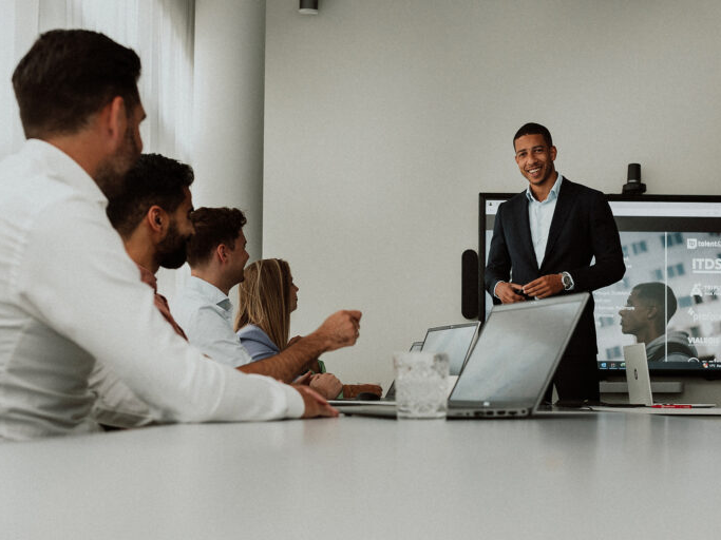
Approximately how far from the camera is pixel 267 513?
0.52m

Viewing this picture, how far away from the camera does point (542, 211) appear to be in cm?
367

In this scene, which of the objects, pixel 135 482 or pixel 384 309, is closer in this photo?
pixel 135 482

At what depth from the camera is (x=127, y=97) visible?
4.64 ft

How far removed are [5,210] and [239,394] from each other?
399 mm

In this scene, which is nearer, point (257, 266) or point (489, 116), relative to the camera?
point (257, 266)

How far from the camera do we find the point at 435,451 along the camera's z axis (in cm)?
85

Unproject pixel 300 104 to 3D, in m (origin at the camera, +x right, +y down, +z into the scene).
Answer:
(-0.38, -1.04, 5.23)

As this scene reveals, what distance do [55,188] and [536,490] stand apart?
2.62ft

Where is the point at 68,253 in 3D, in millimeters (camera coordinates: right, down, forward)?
(-377, -21, 1077)

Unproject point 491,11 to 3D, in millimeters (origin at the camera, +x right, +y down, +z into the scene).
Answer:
(830, -1644, 5274)

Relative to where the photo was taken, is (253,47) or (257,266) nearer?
(257,266)

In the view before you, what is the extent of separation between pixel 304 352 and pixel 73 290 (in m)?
0.92

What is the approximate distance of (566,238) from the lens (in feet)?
11.3

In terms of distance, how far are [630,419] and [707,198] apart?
3.96m

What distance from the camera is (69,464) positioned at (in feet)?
2.37

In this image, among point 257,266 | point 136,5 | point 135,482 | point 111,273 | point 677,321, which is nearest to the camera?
point 135,482

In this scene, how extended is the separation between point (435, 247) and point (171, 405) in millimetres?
4076

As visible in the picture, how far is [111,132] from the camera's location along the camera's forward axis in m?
1.39

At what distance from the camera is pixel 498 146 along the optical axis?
516 centimetres

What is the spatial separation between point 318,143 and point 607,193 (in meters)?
1.81

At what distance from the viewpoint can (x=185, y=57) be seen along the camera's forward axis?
4.87 m

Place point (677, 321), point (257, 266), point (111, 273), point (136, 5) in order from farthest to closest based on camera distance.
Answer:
point (677, 321) > point (136, 5) > point (257, 266) > point (111, 273)
